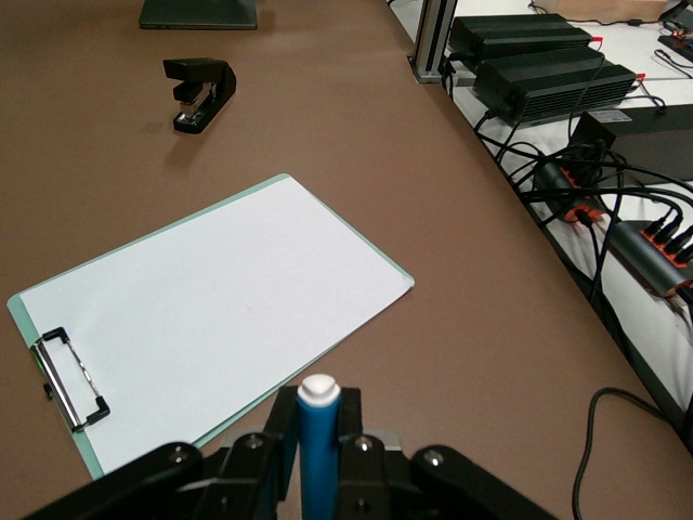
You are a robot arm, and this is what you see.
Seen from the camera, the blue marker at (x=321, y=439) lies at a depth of 14.1cm.
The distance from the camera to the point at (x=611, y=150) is 52.4cm.
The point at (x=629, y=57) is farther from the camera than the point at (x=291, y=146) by 30.6cm.
